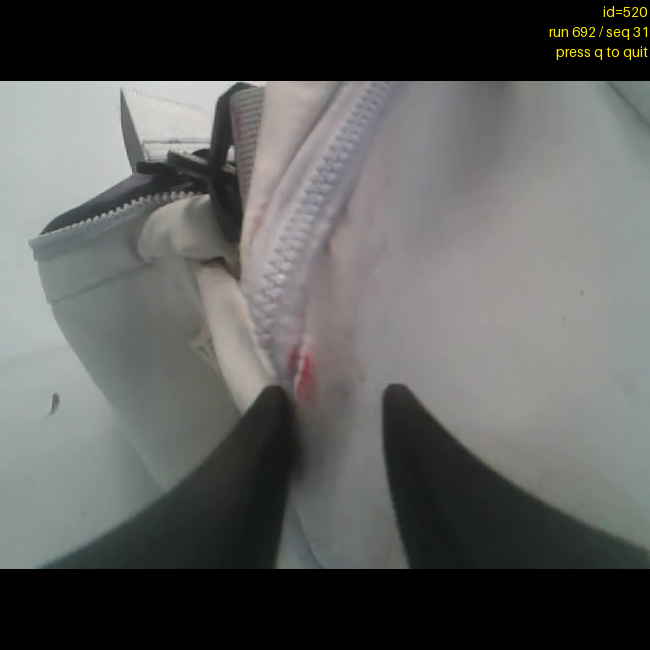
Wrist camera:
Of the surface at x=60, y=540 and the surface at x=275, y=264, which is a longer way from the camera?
surface at x=60, y=540
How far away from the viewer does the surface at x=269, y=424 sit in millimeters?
98
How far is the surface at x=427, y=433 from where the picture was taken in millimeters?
92
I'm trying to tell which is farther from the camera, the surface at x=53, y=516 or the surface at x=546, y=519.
surface at x=53, y=516
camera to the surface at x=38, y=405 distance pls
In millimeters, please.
276
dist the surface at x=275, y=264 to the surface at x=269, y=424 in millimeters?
34
